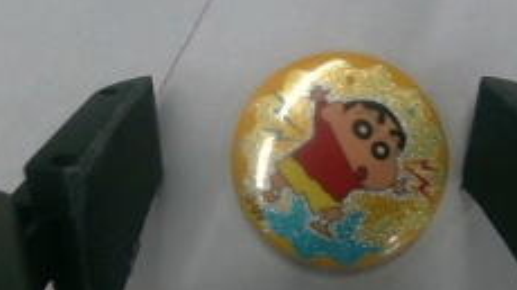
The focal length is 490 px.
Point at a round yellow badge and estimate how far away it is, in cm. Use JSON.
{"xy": [340, 160], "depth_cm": 9.8}
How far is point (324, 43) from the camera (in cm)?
10.6
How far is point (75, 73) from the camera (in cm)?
10.4
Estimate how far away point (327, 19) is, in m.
0.106
